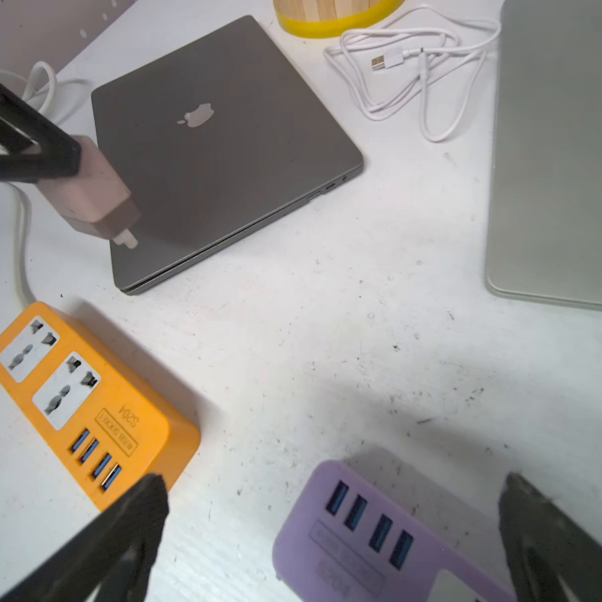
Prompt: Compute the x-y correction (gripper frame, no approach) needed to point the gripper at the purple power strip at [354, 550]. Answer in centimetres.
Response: 1.1 centimetres right / 6.2 centimetres down.

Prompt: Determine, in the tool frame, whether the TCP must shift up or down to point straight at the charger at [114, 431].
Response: Down.

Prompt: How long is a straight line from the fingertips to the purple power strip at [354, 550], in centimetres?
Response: 6.6 centimetres.

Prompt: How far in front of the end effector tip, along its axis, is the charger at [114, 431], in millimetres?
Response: 69 millimetres.

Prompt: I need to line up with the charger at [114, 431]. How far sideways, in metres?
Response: 0.115 metres left.

